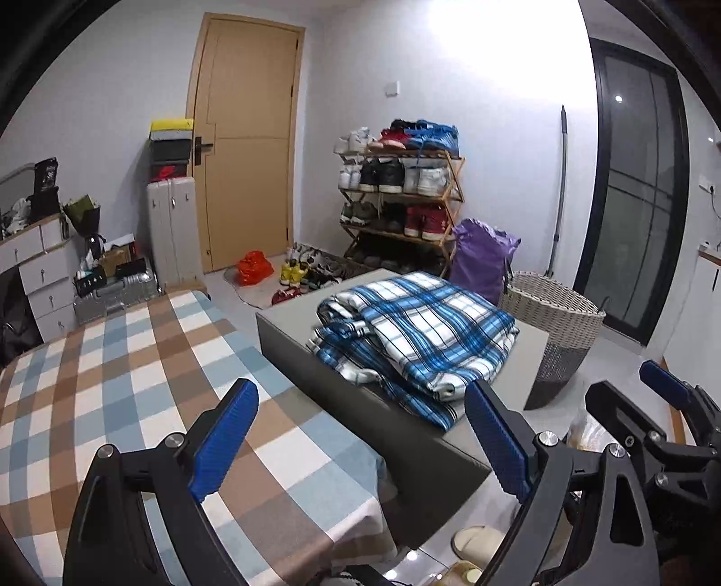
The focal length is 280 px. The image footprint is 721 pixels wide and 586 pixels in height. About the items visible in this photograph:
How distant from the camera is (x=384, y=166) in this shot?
116.9cm

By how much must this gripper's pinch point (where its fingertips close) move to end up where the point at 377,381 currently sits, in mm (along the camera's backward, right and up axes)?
(-174, 20, -46)

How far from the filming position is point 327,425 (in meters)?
0.310

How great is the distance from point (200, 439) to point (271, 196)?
215.4cm

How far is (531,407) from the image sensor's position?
859 mm

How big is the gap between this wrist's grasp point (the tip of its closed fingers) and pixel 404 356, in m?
0.161

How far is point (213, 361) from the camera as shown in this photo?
0.393 m

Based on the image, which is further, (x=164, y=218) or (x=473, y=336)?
(x=164, y=218)

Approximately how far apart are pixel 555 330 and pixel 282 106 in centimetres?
220.2

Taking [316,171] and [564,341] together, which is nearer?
[564,341]

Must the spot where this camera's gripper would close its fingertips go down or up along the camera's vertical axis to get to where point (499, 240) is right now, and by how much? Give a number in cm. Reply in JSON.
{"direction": "up", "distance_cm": 30.5}

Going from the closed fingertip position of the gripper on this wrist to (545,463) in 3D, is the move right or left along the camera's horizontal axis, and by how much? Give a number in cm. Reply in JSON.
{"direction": "right", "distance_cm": 5.6}

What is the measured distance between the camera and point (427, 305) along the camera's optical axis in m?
0.381

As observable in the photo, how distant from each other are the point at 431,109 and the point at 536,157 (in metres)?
0.618

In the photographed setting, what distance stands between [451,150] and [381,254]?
26.01 inches

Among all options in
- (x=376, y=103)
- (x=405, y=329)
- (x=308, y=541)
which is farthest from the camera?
(x=376, y=103)

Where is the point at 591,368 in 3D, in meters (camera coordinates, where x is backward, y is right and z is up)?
(-1.071, 1.226, -0.316)

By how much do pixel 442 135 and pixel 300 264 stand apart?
3.590 ft

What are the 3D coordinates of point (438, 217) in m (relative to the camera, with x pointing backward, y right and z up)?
(-1.166, 0.353, 0.405)

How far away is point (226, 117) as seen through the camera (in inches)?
55.61

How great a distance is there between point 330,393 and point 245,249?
6.193ft

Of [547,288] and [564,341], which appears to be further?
[547,288]

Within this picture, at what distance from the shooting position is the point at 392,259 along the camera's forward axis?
1426 millimetres

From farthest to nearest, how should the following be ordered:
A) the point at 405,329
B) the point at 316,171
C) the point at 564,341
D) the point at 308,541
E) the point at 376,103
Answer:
1. the point at 316,171
2. the point at 376,103
3. the point at 564,341
4. the point at 405,329
5. the point at 308,541

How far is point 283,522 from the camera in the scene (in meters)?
0.192

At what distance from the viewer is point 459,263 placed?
3.712ft

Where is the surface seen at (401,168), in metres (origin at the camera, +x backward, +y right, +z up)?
(-1.168, 0.196, 0.645)
